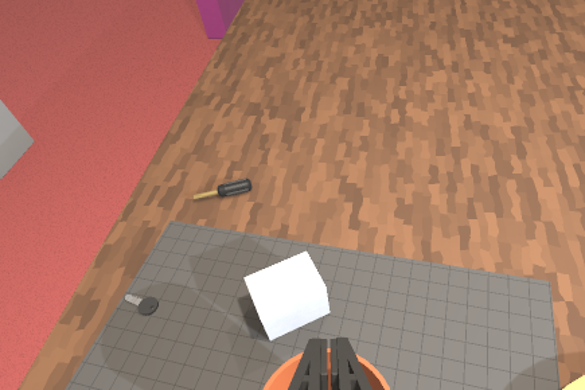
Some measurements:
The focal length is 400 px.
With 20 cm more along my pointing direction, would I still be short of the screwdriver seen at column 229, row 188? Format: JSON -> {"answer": true}
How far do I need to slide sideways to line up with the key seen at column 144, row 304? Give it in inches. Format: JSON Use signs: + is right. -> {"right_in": -7.4}
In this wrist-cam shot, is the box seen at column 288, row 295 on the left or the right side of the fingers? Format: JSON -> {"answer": "left"}
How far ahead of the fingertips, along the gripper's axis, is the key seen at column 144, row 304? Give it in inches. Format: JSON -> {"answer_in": 10.3}
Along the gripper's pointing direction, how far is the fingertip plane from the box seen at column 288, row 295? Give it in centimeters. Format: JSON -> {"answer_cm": 20.6}
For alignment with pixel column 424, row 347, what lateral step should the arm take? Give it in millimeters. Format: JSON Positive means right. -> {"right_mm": 90}
